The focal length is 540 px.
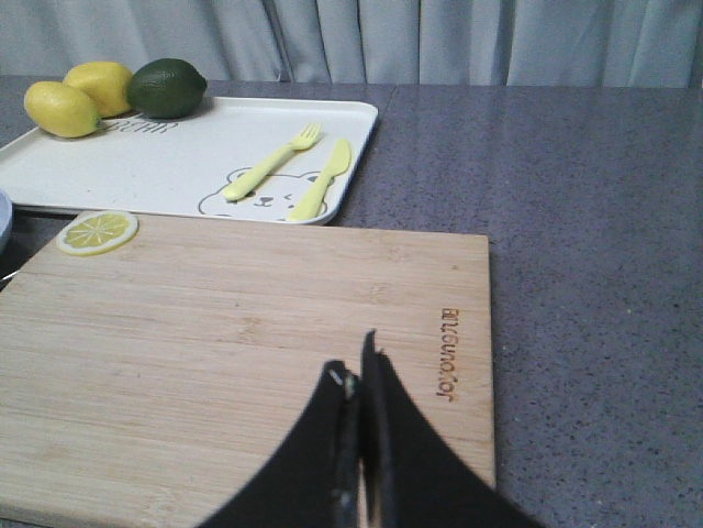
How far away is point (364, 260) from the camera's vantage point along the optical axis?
0.376 metres

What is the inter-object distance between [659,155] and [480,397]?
36.7 cm

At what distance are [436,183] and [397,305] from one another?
190 millimetres

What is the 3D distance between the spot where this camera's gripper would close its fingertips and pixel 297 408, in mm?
171

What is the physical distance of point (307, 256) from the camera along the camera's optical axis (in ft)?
1.255

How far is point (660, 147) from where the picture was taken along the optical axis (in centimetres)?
52.8

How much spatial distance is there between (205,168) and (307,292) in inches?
9.28

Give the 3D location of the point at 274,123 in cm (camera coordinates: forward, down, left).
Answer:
(61.3, -14.4, 8.4)

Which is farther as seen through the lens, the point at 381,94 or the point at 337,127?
the point at 381,94

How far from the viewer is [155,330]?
1.084 feet

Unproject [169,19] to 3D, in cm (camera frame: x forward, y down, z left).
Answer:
(73.0, -31.0, 23.8)

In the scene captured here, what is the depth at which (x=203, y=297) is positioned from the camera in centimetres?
35.3

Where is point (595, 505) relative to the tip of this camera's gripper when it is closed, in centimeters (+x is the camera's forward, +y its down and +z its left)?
(13.0, 8.3, -10.9)

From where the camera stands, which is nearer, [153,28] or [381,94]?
[381,94]

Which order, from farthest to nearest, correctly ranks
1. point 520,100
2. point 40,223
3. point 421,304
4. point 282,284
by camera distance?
point 520,100 → point 40,223 → point 282,284 → point 421,304

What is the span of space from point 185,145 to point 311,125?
0.444ft

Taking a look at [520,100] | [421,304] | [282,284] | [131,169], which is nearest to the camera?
[421,304]

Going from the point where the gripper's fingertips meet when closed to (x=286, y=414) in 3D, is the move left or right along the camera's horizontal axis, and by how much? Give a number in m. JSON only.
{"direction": "left", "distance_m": 0.034}

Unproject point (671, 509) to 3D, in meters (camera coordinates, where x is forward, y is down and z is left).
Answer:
(0.243, 0.115, -0.145)

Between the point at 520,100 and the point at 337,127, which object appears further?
the point at 520,100

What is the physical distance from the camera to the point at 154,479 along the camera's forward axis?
0.823 ft

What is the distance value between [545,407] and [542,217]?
0.635 feet

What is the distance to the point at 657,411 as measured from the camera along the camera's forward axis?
285mm

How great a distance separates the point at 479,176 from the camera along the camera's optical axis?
50.0 centimetres

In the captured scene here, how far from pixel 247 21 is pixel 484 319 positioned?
21.63 inches

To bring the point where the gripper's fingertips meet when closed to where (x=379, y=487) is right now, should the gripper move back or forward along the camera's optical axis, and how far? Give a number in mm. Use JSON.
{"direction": "back", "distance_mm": 44}

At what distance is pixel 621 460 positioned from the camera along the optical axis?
264mm
